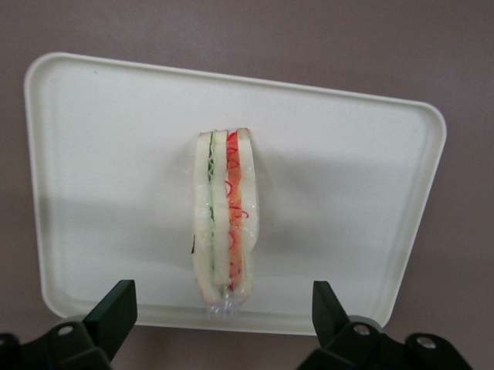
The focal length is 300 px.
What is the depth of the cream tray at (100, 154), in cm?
29.9
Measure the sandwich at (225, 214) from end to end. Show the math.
True size ≈ 15.6 cm
Opposite edges: (223, 310), (227, 131)
Size in pixels = √((227 − 223)² + (310 − 131)²) = 179 px
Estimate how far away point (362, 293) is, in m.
0.338
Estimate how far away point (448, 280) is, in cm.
34.1
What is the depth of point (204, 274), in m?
0.237
